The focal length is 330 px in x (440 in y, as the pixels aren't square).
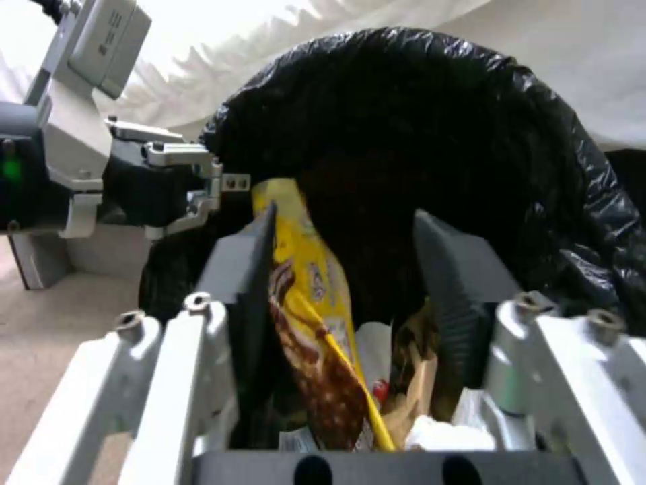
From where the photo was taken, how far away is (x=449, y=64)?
0.183m

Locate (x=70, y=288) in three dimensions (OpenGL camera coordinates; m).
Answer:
(-0.742, -0.098, -0.954)

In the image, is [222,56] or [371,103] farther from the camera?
[222,56]

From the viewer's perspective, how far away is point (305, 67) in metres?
0.212

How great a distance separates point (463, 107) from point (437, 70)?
0.023 m

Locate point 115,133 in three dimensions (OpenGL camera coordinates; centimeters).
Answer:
(-12.0, 4.8, -18.7)

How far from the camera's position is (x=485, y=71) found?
0.572ft

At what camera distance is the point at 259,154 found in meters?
0.240

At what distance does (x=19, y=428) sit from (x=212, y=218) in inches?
22.98

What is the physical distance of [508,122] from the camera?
180mm

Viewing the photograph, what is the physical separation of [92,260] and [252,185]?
3.446ft

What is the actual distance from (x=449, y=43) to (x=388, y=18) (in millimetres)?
276

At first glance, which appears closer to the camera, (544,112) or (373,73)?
(544,112)

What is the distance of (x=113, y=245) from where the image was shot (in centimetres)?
98.3

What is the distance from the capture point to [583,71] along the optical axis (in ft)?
1.324

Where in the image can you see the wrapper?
(316,324)

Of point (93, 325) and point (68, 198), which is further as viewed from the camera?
point (93, 325)

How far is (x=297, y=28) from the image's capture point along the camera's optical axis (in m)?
0.456
